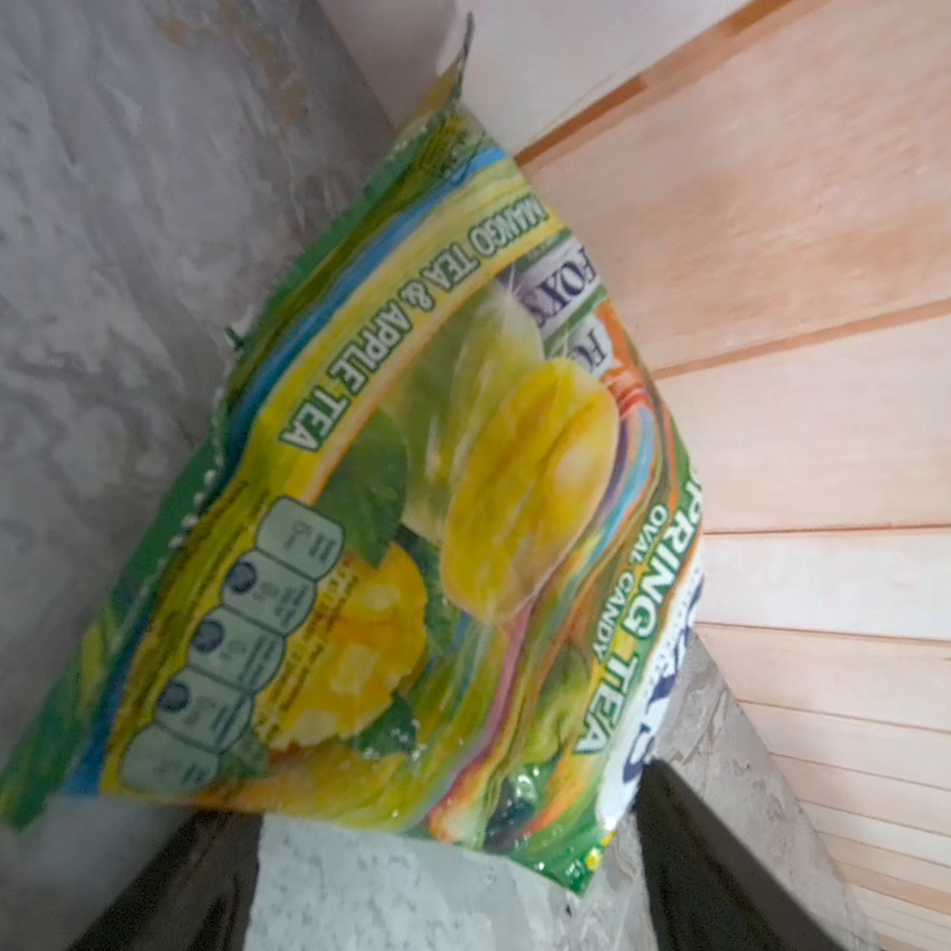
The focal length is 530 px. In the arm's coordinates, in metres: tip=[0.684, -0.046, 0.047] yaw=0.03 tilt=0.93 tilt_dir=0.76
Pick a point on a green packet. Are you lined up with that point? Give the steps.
Green packet: pixel (386, 639)
Spot straight below the gripper: (431, 794)
Error right in the image ~ -0.014 m
Error up in the image ~ 0.028 m
Image right, in the arm's axes = (cos(yaw), sin(yaw)) = (cos(0.03), sin(0.03)) = (1.000, 0.030)
Image up, in the arm's axes = (-sin(yaw), cos(yaw)) = (-0.030, 1.000)
Move = error right * image right + error up * image up = -0.014 * (1.000, 0.030) + 0.028 * (-0.030, 1.000) = (-0.015, 0.028) m
Target = tip + move = (0.684, -0.046) + (-0.015, 0.028) = (0.669, -0.018) m
Length of the move = sqrt((-0.015)**2 + 0.028**2) = 0.032 m
Lined up (within 0.02 m)? 0.032 >= 0.02, so no
